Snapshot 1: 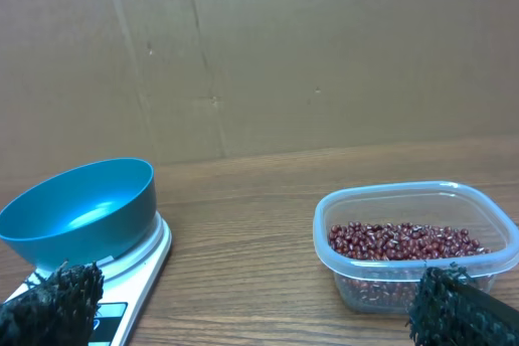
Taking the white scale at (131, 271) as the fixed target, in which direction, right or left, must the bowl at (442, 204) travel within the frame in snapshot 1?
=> left
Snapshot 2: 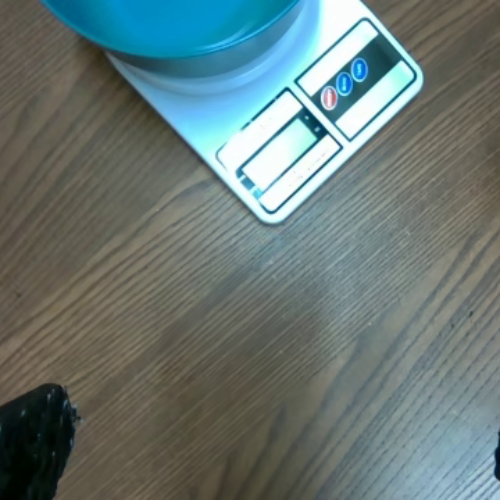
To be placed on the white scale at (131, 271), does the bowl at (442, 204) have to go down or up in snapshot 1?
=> down
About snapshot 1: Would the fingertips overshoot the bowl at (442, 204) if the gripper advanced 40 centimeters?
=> Yes
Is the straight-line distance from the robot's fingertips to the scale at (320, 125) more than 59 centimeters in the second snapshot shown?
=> No
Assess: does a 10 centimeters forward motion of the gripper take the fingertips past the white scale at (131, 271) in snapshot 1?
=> No
